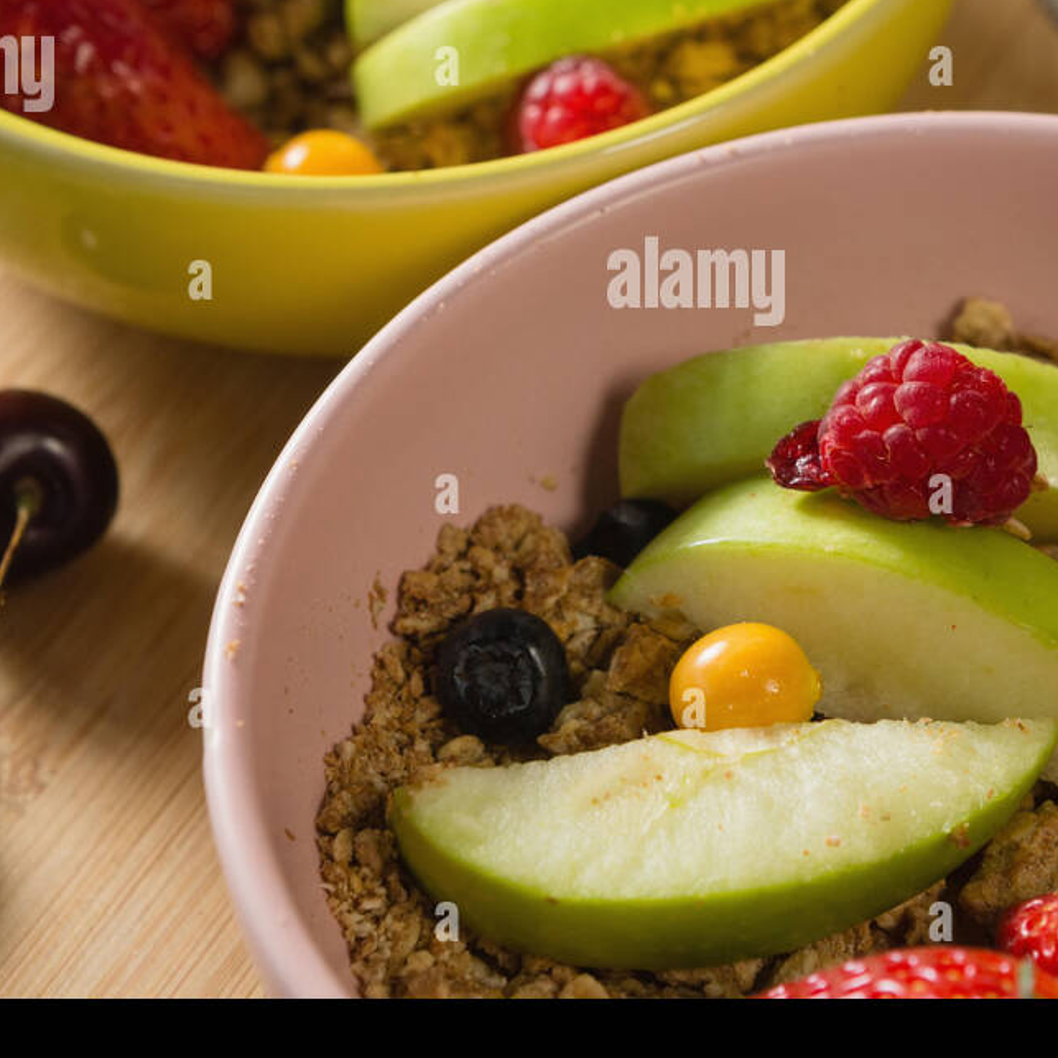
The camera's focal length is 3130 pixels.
Prompt: Compute the depth of the green apple slice at <714, 836> in camera coordinates. Reply in plain English.
Response: 28.2 cm or so.

Prompt: Please tell me the depth of the dark red cherry at <4, 489> as seen from the camera. Reply in plain English.
Response: Depth: 32.5 cm.

Prompt: How much distance separates the camera from pixel <23, 892>? Reply in plain English.
Response: Roughly 30.9 cm from the viewpoint.

